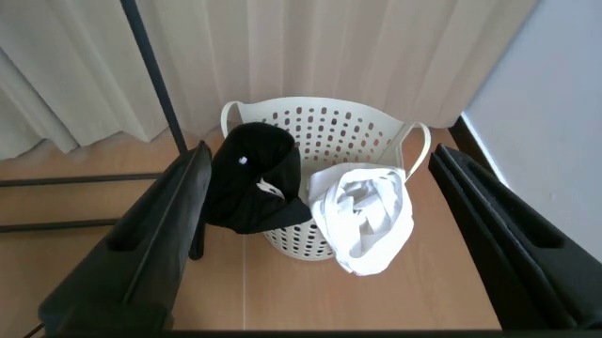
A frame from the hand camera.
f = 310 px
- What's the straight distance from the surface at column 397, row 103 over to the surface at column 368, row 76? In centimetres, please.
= 19.3
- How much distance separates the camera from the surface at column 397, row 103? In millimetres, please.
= 1130
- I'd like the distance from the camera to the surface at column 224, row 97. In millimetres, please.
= 1037
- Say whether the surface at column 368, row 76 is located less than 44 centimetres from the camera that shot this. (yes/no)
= no
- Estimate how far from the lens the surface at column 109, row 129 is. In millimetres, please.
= 1064
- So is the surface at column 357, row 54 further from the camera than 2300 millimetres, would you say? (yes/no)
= no
